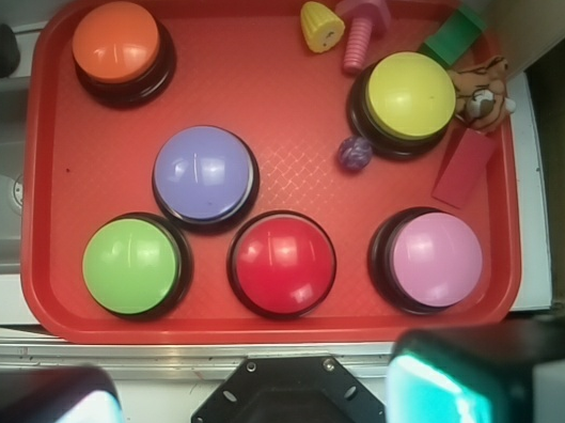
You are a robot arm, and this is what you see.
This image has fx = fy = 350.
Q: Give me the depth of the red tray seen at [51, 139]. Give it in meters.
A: 0.293 meters
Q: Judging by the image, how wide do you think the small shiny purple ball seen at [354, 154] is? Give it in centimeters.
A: 2.8 centimeters
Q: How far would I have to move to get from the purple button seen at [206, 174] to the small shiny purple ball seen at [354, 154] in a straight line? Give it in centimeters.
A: 11.4 centimeters
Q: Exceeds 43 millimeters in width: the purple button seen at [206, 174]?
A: Yep
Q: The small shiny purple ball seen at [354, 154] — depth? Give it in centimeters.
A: 27.0 centimeters
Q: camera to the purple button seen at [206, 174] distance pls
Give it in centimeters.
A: 26.0 centimeters
